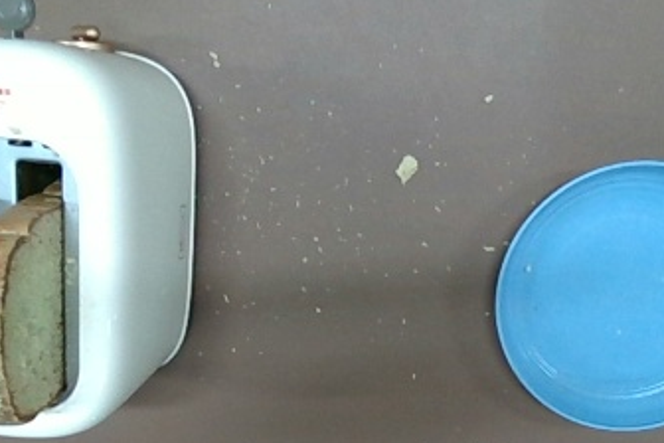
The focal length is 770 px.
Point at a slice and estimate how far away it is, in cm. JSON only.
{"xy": [10, 295], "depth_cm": 35.4}
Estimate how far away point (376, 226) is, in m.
0.563
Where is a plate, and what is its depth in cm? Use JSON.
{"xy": [635, 285], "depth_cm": 56.3}
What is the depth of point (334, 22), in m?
0.531
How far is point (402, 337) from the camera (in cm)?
58.3
